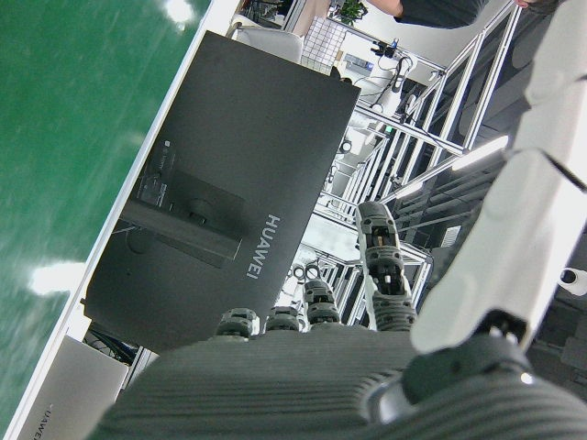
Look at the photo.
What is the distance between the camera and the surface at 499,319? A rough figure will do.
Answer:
Around 7 centimetres.
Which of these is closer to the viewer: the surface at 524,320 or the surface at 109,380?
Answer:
The surface at 524,320.
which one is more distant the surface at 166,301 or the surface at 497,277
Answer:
The surface at 166,301.
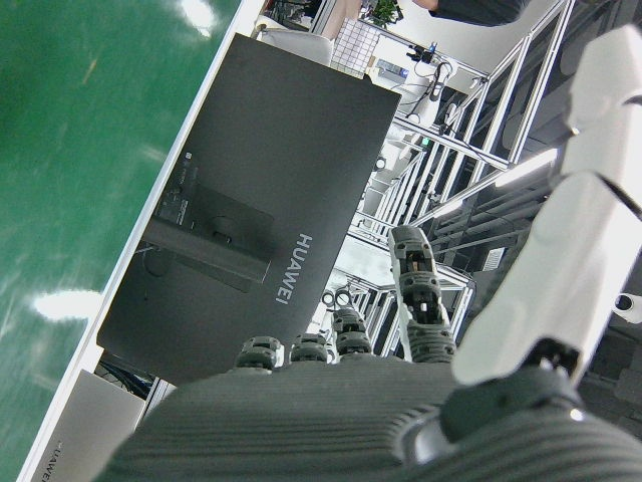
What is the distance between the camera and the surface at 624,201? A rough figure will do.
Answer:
Around 7 centimetres.
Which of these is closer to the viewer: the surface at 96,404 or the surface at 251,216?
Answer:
The surface at 251,216.
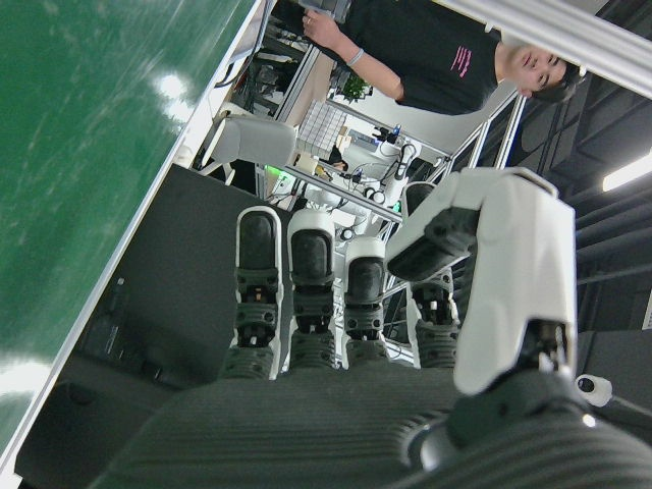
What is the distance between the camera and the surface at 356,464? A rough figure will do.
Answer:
Around 8 centimetres.
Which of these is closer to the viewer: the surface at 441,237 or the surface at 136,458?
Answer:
The surface at 136,458.
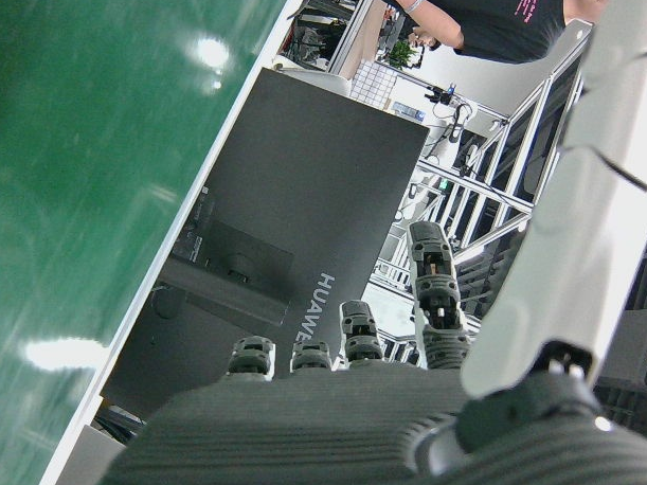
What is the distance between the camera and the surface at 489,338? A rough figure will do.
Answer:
Around 7 centimetres.
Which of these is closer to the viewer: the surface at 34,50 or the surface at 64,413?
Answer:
The surface at 34,50.
